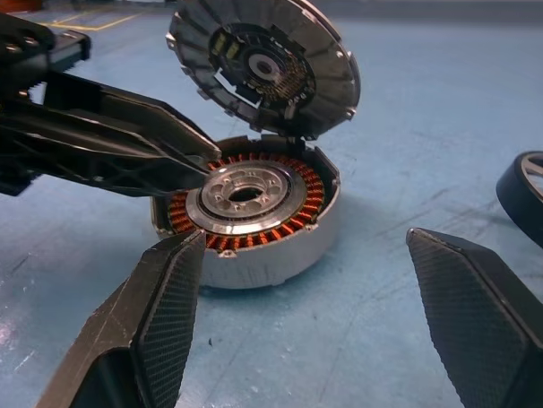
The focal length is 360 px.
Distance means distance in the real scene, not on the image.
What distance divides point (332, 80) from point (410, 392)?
0.420 ft

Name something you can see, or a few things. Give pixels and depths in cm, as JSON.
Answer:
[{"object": "motor housing", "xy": [252, 266], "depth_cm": 15.3}]

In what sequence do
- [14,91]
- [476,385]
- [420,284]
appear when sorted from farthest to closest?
[14,91] > [420,284] > [476,385]

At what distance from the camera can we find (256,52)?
16.1 centimetres

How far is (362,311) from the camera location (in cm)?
15.5

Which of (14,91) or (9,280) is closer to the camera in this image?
(14,91)

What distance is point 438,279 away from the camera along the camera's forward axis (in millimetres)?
88

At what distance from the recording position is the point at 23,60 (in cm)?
12.7

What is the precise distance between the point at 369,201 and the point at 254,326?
0.10m

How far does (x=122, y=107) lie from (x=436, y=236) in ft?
0.44

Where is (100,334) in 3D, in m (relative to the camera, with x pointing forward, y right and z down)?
(0.060, -0.029, 0.022)

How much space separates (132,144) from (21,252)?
129mm

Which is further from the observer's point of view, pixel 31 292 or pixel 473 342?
pixel 31 292

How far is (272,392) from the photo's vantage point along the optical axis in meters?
0.13

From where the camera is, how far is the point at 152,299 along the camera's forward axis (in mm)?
67

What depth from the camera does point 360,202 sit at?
0.689ft

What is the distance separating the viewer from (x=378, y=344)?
0.14 meters

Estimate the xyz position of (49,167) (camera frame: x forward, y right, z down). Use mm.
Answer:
(130, -83, -14)
